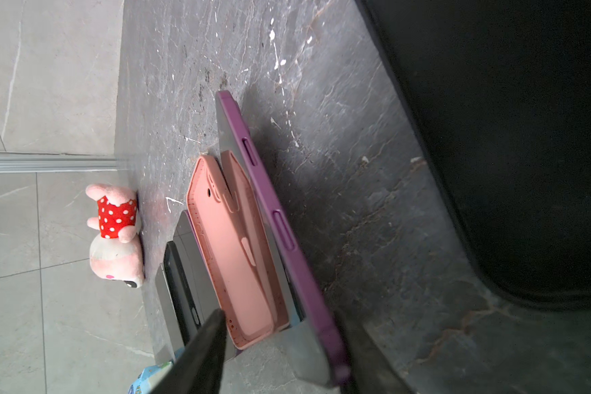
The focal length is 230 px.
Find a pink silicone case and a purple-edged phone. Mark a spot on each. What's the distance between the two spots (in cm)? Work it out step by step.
Pink silicone case: at (223, 240), depth ≈ 20.5 cm
Purple-edged phone: at (327, 348), depth ≈ 7.3 cm
Gap across the image ≈ 6.6 cm
Depth gap = 20.5 - 7.3 = 13.2 cm
Total distance = √(gap across the image² + depth gap²) = √(6.6² + 13.2²) = 14.8 cm
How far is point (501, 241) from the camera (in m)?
0.07
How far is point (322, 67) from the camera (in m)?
0.12
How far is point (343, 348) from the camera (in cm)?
7.6
